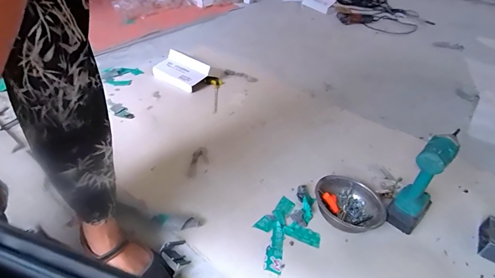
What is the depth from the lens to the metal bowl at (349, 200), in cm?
83.5
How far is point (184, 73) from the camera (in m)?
1.260
